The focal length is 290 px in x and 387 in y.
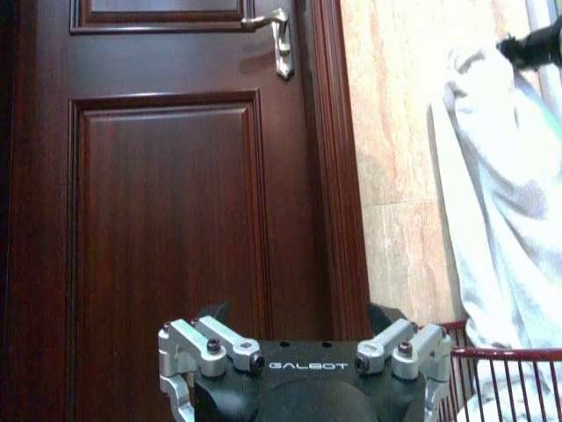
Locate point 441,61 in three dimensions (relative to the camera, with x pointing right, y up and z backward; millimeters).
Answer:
(360, 265, -662)

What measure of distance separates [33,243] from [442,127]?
91.1 centimetres

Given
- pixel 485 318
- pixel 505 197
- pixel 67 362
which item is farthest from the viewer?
pixel 505 197

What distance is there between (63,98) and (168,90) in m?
0.231

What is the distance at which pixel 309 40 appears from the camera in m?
0.661

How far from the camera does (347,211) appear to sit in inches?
22.35

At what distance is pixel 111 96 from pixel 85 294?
0.340 meters

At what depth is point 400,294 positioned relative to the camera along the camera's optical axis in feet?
1.884

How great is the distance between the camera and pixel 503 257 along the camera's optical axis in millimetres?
611

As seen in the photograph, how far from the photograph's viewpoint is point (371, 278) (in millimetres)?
572

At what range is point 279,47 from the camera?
709mm

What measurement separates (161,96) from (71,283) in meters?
0.366

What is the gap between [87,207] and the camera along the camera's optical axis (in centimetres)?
61.6

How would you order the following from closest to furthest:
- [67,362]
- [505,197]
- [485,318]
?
[485,318], [67,362], [505,197]

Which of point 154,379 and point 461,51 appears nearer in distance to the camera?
point 154,379

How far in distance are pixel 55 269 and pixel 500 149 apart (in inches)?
38.45

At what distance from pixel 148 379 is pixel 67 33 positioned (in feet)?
2.057

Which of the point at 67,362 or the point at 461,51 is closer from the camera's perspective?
the point at 67,362

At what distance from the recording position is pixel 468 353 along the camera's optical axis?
0.400m

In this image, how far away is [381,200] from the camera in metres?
0.598

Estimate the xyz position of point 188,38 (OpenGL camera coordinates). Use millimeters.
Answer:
(-247, 324, -696)

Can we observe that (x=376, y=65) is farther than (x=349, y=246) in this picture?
Yes

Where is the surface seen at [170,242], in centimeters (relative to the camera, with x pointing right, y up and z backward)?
(-26.3, -5.0, -63.1)
